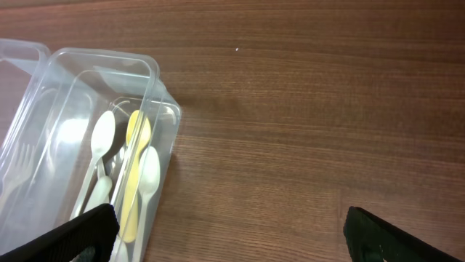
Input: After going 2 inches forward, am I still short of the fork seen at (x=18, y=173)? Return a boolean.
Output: true
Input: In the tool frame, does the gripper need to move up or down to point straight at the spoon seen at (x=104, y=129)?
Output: down
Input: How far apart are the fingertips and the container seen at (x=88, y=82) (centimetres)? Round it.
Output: approx. 28 centimetres
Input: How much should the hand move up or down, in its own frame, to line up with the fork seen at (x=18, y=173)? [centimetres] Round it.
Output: down 7 centimetres
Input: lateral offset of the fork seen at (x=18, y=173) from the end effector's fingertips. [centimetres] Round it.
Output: left 23 centimetres
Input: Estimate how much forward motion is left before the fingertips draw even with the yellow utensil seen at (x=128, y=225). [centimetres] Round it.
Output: approx. 13 centimetres
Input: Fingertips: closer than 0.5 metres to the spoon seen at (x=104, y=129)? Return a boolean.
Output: true
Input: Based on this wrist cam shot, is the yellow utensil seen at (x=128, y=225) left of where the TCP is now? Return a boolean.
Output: true
